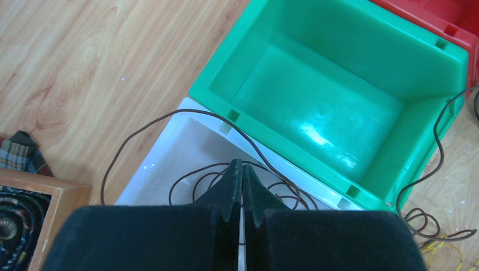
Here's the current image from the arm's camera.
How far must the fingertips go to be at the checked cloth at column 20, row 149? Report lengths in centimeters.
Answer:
23.6
